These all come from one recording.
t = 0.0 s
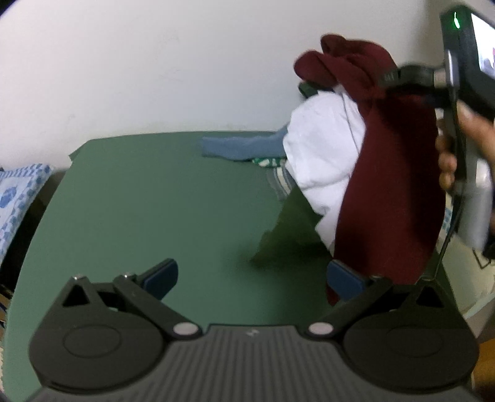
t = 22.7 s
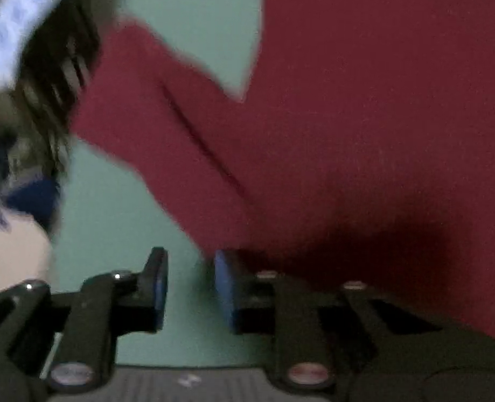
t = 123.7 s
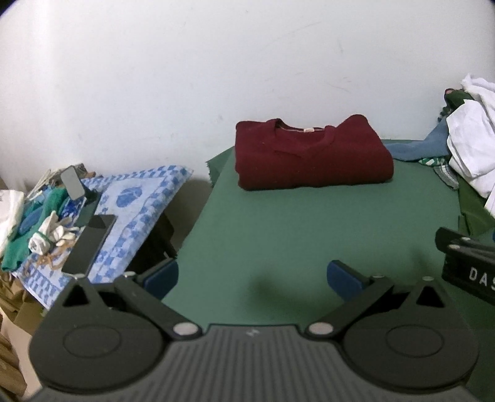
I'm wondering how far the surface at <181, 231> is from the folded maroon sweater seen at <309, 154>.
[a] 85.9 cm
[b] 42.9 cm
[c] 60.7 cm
[c]
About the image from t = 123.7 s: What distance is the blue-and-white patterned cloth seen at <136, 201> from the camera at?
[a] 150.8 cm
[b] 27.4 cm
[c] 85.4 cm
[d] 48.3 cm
[d]
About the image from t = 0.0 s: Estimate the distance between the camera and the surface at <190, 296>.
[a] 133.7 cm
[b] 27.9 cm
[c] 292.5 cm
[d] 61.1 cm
[b]
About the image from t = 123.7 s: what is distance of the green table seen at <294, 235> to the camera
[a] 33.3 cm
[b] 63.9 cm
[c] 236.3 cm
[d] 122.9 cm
[a]
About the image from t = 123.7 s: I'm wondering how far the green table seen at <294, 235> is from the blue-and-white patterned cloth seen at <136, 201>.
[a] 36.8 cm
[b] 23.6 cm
[a]
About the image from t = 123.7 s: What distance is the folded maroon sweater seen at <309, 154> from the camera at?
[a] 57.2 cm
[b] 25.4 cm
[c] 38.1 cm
[c]
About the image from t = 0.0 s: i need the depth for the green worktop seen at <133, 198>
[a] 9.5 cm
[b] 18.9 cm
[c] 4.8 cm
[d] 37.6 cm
[d]
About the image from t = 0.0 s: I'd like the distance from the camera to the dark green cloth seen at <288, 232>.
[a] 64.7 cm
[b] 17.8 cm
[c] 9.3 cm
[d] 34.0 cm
[d]
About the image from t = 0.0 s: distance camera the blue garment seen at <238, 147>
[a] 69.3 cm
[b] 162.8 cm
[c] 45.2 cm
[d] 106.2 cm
[c]
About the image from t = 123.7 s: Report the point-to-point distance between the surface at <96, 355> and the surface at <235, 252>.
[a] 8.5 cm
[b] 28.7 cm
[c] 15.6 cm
[b]
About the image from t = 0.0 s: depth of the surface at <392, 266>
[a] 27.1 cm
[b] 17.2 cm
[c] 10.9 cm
[a]
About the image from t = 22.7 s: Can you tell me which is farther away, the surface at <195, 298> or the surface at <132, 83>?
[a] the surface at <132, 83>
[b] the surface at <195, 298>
[a]
